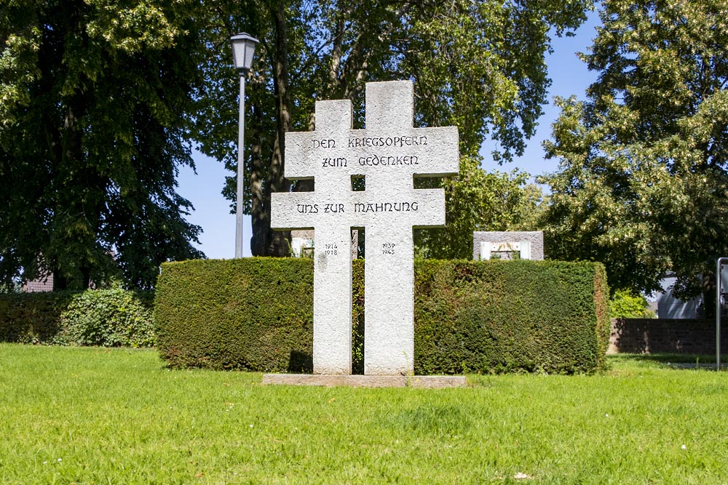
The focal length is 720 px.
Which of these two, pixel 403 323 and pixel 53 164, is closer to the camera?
pixel 403 323

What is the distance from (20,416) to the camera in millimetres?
6793

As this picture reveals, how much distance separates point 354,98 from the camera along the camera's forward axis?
2198 centimetres

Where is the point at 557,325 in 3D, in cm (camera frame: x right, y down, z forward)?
(314, 135, 1172)

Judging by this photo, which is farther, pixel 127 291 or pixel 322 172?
pixel 127 291

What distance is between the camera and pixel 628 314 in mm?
40250

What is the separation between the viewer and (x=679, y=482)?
4.68 metres

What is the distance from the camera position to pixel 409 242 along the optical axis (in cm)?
954

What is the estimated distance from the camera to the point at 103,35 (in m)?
15.8

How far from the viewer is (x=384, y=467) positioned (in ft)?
16.3

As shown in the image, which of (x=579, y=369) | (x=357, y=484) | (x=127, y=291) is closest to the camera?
(x=357, y=484)

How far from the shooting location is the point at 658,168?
2073 cm

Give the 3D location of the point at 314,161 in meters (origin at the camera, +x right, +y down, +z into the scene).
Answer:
(-0.69, -1.11, 9.92)

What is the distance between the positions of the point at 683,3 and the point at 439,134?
644 inches

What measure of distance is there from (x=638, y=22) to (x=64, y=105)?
1765 centimetres

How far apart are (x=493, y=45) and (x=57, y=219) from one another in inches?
508

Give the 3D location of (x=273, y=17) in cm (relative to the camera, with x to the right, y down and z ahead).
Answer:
(-258, -644, 2056)

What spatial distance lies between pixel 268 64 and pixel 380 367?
15179 mm

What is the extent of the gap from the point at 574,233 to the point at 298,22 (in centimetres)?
1125

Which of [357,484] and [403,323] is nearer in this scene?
[357,484]

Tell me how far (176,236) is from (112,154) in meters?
4.64

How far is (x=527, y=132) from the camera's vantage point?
2377 centimetres

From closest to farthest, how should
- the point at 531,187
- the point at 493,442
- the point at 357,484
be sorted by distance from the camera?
the point at 357,484, the point at 493,442, the point at 531,187
